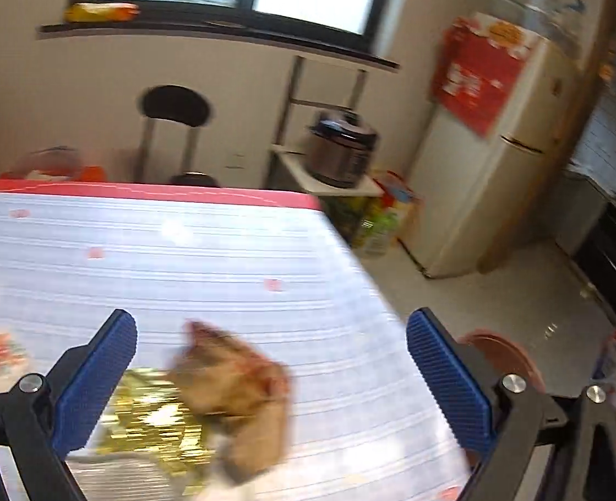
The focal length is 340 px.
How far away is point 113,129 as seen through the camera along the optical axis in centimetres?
113.6

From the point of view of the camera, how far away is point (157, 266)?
0.447m

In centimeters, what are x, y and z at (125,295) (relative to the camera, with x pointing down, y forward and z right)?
(6.4, 39.6, -23.6)

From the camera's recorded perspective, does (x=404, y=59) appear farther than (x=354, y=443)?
Yes

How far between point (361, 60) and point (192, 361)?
4.949 feet

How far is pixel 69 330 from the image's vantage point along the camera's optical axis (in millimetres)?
328

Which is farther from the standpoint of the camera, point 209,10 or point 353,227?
point 353,227

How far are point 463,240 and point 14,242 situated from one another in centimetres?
178.4

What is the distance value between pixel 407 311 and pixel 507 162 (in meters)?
0.843

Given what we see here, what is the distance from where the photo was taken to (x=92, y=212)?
479 millimetres

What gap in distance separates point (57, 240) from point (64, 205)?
0.088 m

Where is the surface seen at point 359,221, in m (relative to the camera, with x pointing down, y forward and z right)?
(-0.133, 1.597, 0.244)

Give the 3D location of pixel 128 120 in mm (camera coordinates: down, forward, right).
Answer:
(-509, 1142, -710)

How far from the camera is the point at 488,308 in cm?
176.6

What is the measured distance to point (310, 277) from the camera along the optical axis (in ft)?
1.709

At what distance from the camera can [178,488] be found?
241 millimetres

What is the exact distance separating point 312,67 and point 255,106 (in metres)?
0.308

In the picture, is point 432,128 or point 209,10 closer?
point 209,10

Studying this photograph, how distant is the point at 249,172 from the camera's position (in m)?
1.599

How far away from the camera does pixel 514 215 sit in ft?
5.619

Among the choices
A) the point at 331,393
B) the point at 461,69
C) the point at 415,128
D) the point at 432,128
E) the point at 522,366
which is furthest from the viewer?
the point at 415,128

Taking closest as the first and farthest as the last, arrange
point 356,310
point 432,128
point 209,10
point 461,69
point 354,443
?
1. point 354,443
2. point 356,310
3. point 209,10
4. point 461,69
5. point 432,128

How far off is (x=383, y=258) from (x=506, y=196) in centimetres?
75.2
